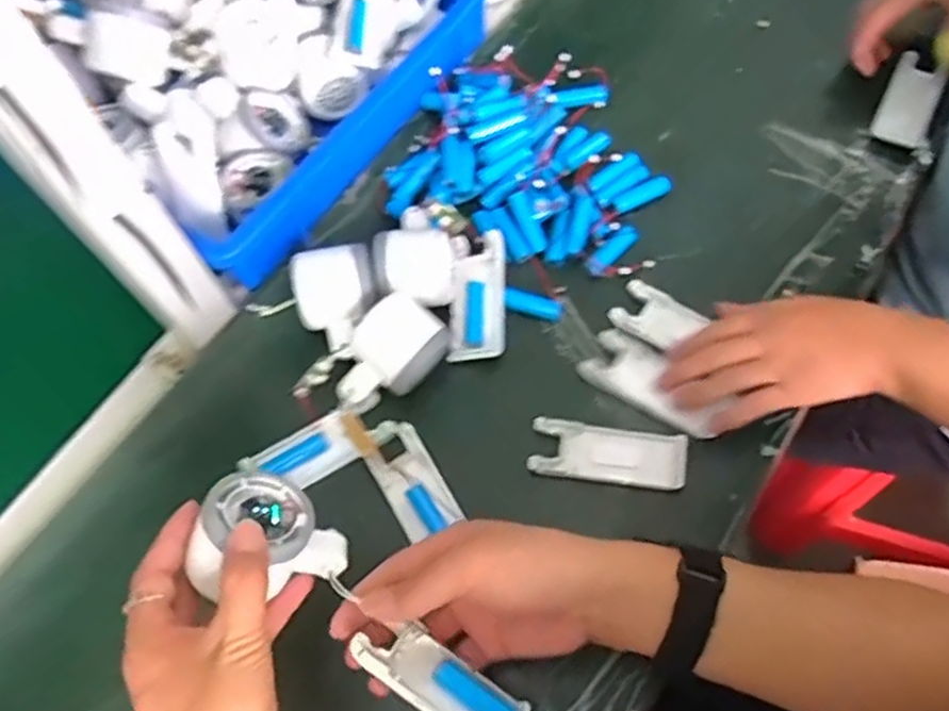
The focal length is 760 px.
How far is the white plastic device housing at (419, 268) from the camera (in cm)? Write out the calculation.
Edges: (372, 260), (456, 260)
Physical size ≈ 6.3 cm
Size in the image = 456 − 372 = 84 px
Distance = focal length × physical size ÷ size in the image = 760 × 6.3 ÷ 84 = 57.0 cm
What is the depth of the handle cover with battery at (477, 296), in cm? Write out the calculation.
Edges: (485, 232), (482, 360)
Physical size ≈ 9.7 cm
Size in the image = √((485 − 482)² + (360 − 232)²) = 128 px
Distance = focal length × physical size ÷ size in the image = 760 × 9.7 ÷ 128 = 57.6 cm
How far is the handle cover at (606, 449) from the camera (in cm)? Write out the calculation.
Edges: (527, 459), (685, 479)
Physical size ≈ 11.2 cm
Size in the image = √((685 − 527)² + (479 − 459)²) = 159 px
Distance = focal length × physical size ÷ size in the image = 760 × 11.2 ÷ 159 = 53.5 cm
